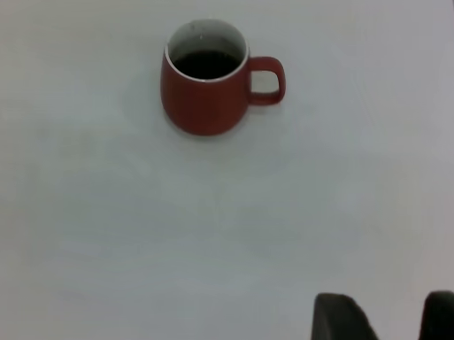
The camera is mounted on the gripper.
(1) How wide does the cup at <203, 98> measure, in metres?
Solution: around 0.101 metres
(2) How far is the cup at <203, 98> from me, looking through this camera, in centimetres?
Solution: around 51.4 centimetres
